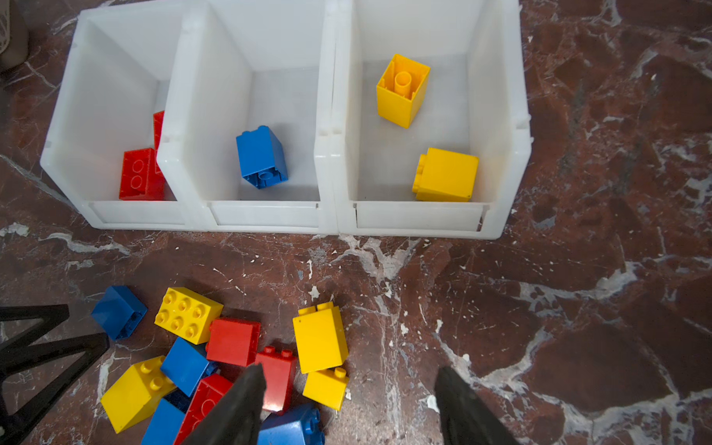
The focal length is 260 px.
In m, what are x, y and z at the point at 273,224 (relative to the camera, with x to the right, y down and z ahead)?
(-0.069, 0.002, 0.216)

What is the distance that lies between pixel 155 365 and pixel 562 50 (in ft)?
1.486

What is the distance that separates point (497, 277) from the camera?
0.219 metres

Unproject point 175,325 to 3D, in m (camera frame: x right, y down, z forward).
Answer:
(-0.159, 0.085, 0.225)

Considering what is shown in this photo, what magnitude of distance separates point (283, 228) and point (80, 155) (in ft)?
0.638

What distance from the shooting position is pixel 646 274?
20.7 centimetres

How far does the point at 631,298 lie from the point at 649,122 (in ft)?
0.449

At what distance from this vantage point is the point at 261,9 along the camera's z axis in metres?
0.221

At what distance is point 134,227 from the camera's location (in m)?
0.238

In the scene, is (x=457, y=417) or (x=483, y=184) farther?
(x=483, y=184)

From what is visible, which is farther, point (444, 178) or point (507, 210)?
point (444, 178)

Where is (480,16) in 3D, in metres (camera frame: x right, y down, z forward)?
(0.099, -0.154, 0.218)

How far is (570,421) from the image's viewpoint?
194 millimetres

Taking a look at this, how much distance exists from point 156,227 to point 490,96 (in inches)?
11.62

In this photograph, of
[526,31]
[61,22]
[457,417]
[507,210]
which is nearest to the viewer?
[457,417]

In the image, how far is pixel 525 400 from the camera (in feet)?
0.656

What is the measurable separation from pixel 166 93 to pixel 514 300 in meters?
0.406

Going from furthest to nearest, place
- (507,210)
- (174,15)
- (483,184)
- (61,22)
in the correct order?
(61,22), (174,15), (483,184), (507,210)

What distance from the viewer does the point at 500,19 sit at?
7.10 inches

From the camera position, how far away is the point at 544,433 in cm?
19.4

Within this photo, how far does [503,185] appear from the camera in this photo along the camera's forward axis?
0.173m

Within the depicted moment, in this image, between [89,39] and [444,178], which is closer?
[444,178]

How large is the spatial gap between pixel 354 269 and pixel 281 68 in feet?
0.702
